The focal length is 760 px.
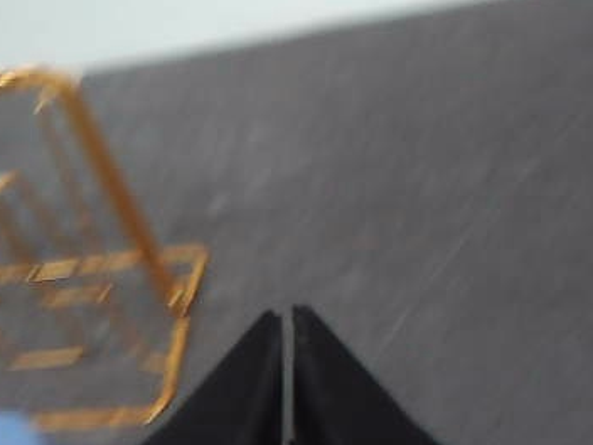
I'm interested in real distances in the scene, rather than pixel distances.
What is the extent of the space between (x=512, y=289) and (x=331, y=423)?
339mm

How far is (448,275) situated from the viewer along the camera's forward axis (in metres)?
0.427

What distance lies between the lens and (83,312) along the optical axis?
1.564 ft

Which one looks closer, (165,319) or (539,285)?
(539,285)

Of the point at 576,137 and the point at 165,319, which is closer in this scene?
the point at 165,319

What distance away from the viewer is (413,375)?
38.1 cm

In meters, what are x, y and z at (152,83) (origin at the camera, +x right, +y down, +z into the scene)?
(-0.139, -0.134, 0.724)

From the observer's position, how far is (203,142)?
60.8cm

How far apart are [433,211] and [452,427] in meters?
0.156

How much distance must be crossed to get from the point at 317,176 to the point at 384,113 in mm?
86

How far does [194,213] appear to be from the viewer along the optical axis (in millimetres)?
533

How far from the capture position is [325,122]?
587 mm

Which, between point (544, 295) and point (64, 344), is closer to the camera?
point (544, 295)

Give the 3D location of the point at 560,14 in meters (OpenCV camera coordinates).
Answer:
(0.224, -0.176, 0.638)

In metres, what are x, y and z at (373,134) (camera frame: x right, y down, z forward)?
(0.057, -0.065, 0.558)

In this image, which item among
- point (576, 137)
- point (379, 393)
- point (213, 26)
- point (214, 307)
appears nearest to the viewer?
point (379, 393)

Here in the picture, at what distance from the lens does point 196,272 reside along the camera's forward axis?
477mm

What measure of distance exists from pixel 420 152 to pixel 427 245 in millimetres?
97

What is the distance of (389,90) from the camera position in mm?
605

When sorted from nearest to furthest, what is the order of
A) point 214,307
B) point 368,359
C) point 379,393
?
point 379,393
point 368,359
point 214,307

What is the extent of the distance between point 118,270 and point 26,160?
0.213 meters

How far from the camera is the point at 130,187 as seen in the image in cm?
58.0

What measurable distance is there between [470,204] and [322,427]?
1.302 feet
